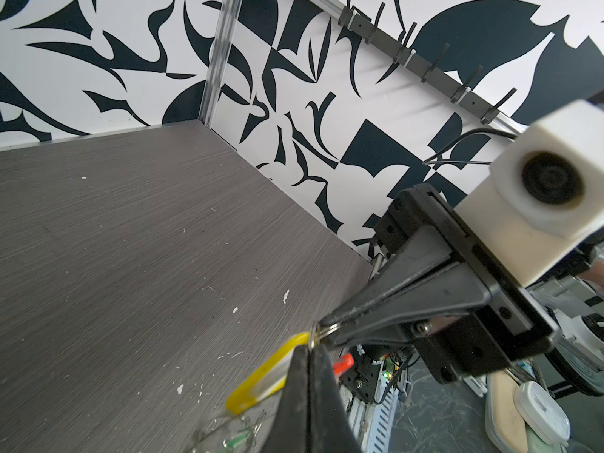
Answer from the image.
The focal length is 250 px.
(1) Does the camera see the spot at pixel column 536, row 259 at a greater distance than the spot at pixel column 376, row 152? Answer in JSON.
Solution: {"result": false}
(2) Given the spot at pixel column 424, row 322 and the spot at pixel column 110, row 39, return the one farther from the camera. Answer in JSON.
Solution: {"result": "spot at pixel column 110, row 39"}
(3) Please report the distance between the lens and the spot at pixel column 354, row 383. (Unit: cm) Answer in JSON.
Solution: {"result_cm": 47.0}
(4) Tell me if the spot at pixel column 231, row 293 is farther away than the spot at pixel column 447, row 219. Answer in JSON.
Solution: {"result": true}
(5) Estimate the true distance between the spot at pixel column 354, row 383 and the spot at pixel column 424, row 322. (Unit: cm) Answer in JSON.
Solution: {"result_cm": 38.9}
